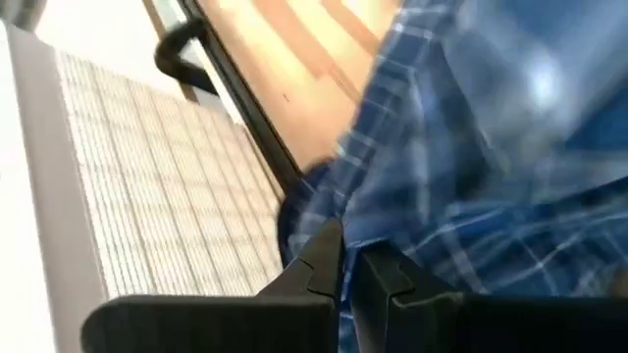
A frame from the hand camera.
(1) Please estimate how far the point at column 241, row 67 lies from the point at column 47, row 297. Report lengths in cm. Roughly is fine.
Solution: 32 cm.
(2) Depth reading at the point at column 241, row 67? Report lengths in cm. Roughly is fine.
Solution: 39 cm.
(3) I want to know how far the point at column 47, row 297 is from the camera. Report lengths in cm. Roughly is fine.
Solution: 14 cm.
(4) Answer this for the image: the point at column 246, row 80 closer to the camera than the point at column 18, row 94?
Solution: No.
